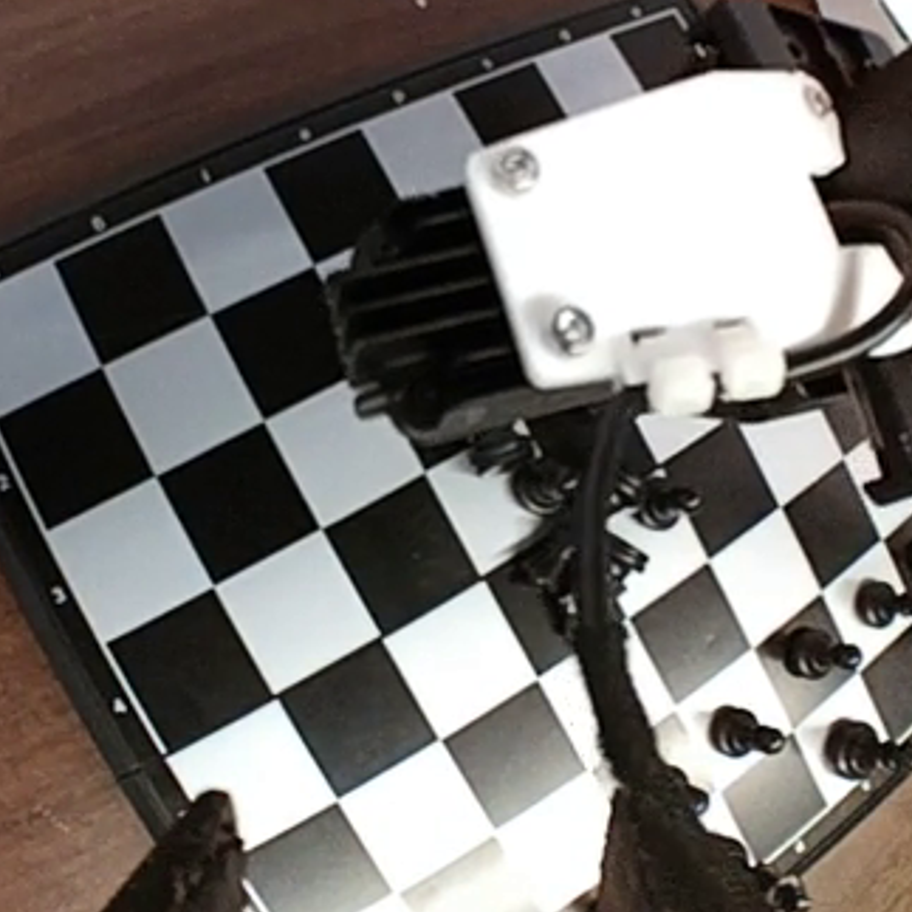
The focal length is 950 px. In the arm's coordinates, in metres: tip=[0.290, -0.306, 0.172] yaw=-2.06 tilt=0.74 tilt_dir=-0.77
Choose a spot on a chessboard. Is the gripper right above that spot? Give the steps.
Chessboard: at (280, 602)
Spot straight below the gripper: (282, 706)
Offset right in the picture ≈ -0.001 m
Offset up in the picture ≈ 0.027 m
Picture right, in the arm's axes = (cos(yaw), sin(yaw)) = (cos(-2.06), sin(-2.06)) = (-0.470, -0.883)
Picture up, in the arm's axes = (-sin(yaw), cos(yaw)) = (0.883, -0.470)
Move = offset right × picture right + offset up × picture up = -0.001 × (-0.470, -0.883) + 0.027 × (0.883, -0.470) = (0.024, -0.012) m
Target = tip + move = (0.290, -0.306) + (0.024, -0.012) = (0.314, -0.318) m
Length of the move = √(0.024² + (-0.012)²) = 0.027 m
Lined up (within 0.02 m)? 0.027 ≥ 0.02, so no
